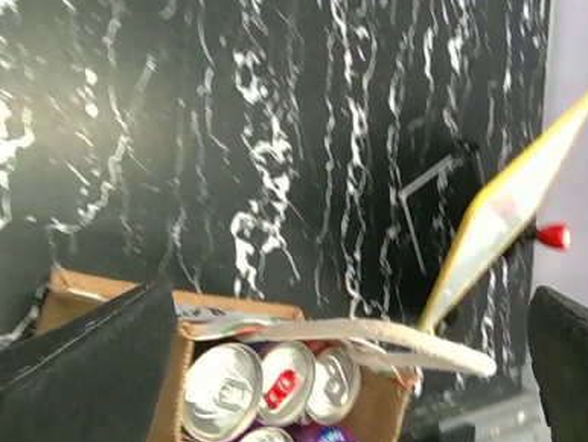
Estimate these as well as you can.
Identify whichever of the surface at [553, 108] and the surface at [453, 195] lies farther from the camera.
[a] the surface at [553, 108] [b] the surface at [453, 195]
a
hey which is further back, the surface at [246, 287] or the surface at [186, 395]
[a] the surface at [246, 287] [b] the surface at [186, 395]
a
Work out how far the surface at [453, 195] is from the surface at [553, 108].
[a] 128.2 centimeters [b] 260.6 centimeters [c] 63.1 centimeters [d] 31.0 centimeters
d
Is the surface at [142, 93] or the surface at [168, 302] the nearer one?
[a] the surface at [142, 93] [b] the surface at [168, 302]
b
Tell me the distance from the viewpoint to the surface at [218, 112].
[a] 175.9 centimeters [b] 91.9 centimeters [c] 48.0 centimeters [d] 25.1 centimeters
c
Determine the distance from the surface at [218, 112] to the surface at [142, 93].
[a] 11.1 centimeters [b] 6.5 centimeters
b
